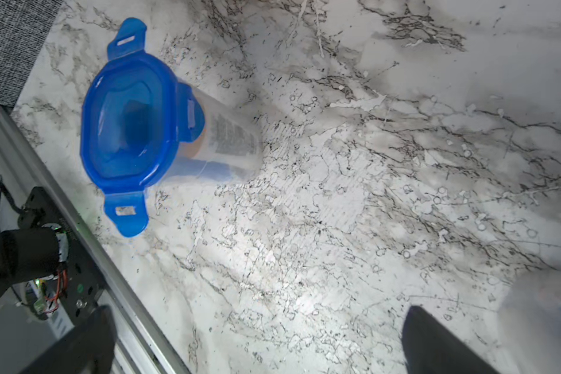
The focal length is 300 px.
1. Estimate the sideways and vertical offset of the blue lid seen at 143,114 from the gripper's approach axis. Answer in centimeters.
The gripper should go 7.3 centimeters to the left and 2.8 centimeters up.
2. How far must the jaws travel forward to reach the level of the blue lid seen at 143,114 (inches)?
Still 4.4 inches.
